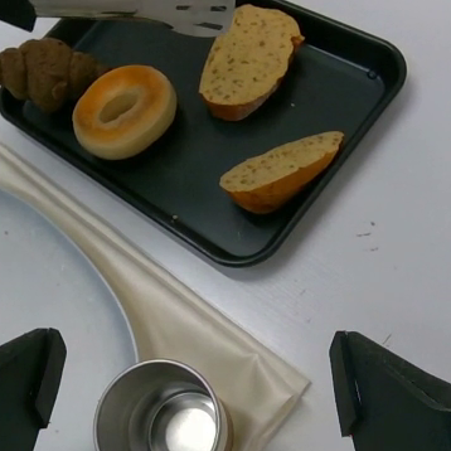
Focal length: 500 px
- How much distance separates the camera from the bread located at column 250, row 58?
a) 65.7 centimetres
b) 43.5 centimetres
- b) 43.5 centimetres
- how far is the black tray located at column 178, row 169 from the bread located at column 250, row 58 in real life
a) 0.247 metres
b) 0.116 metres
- b) 0.116 metres
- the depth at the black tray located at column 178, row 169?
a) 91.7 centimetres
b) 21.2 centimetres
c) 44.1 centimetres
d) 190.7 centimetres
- c) 44.1 centimetres
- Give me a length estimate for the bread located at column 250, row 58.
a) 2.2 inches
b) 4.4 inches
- b) 4.4 inches
